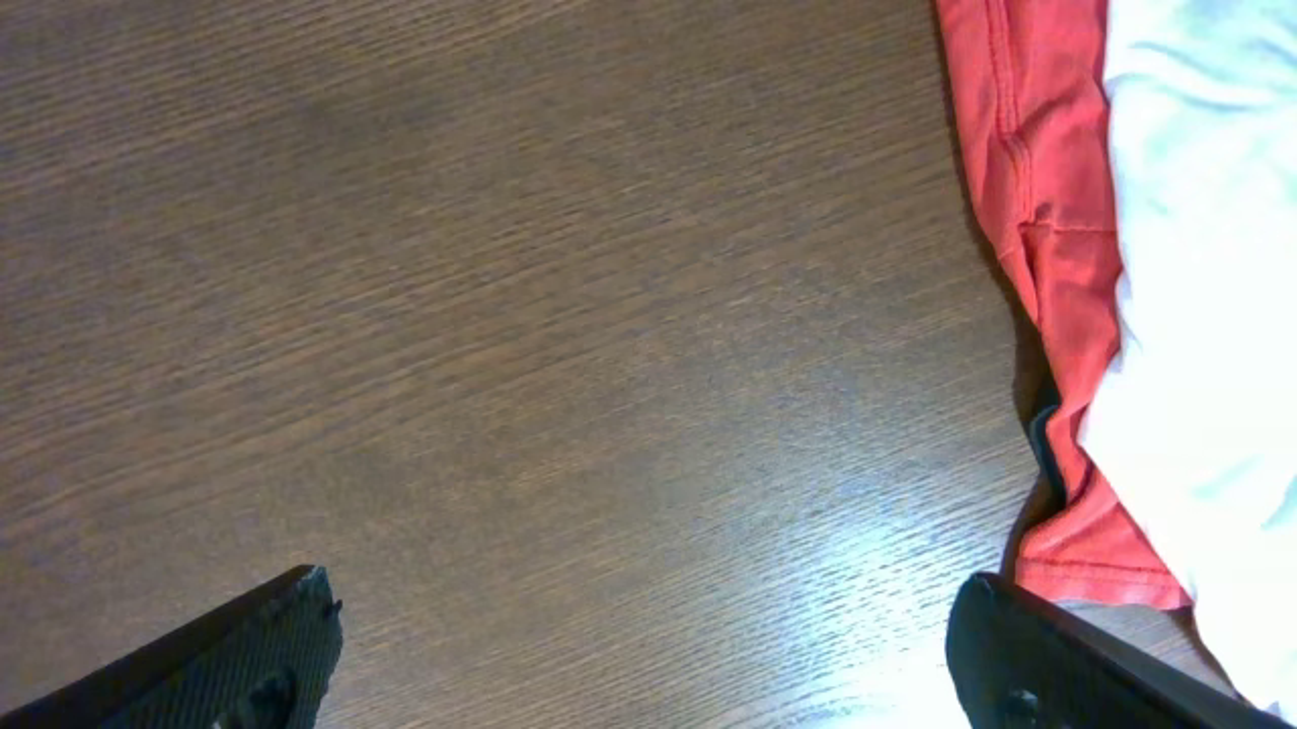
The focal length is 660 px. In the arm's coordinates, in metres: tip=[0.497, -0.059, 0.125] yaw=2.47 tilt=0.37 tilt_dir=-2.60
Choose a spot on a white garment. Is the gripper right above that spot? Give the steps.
White garment: pixel (1190, 418)
Going straight down, the gripper lands at: (592, 433)
Error right in the picture ≈ 0.211 m
Error up in the picture ≈ 0.006 m
Picture right, in the arm's axes = (cos(yaw), sin(yaw)) = (cos(2.47), sin(2.47)) = (-0.783, 0.622)
Picture up, in the arm's axes = (-sin(yaw), cos(yaw)) = (-0.622, -0.783)
Move = error right * picture right + error up * picture up = 0.211 * (-0.783, 0.622) + 0.006 * (-0.622, -0.783) = (-0.169, 0.127) m
New position = tip + move = (0.497, -0.059) + (-0.169, 0.127) = (0.328, 0.068) m
Length of the move = sqrt((-0.169)^2 + 0.127^2) = 0.211 m
Lined up (within 0.02 m)? 0.211 >= 0.02, so no
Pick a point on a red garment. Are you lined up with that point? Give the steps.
Red garment: pixel (1024, 43)
Going straight down, the gripper lands at: (592, 433)
Error right in the picture ≈ 0.147 m
Error up in the picture ≈ 0.135 m
Picture right, in the arm's axes = (cos(yaw), sin(yaw)) = (cos(2.47), sin(2.47)) = (-0.783, 0.622)
Picture up, in the arm's axes = (-sin(yaw), cos(yaw)) = (-0.622, -0.783)
Move = error right * picture right + error up * picture up = 0.147 * (-0.783, 0.622) + 0.135 * (-0.622, -0.783) = (-0.199, -0.014) m
New position = tip + move = (0.497, -0.059) + (-0.199, -0.014) = (0.298, -0.073) m
Length of the move = sqrt((-0.199)^2 + (-0.014)^2) = 0.199 m
Lined up (within 0.02 m)? 0.199 >= 0.02, so no
